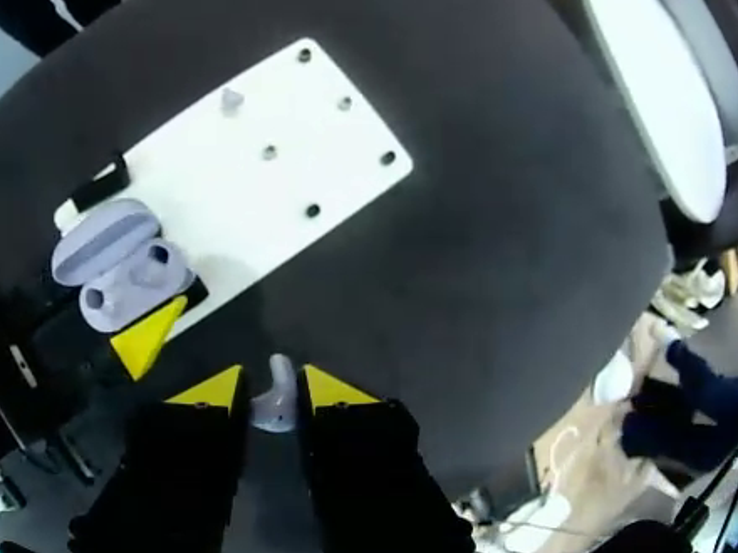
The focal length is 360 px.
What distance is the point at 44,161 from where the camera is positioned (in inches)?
8.62

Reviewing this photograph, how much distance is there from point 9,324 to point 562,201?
0.465m

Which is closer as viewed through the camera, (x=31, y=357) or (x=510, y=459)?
(x=31, y=357)

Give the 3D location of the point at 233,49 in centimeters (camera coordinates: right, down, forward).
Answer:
(-11.5, -21.1, 26.2)

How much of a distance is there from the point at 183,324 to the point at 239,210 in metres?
0.106

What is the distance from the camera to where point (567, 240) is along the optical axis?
1.148 feet

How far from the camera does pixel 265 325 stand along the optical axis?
0.916 feet

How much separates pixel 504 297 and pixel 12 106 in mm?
561

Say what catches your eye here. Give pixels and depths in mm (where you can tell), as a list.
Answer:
- open case [121, 277]: 111 mm
- small lavender earbud [272, 403]

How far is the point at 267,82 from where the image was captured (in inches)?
10.53

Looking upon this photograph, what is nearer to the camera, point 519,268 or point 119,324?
point 119,324

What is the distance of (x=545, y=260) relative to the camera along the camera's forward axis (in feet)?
1.125

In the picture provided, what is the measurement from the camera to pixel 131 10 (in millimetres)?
232

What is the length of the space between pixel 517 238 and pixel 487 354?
0.376 feet

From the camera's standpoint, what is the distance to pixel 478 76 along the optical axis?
1.054ft

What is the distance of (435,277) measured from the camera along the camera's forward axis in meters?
0.313

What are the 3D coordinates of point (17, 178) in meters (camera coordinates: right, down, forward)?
(-0.340, -0.092, 0.210)

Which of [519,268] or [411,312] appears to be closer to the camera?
[411,312]
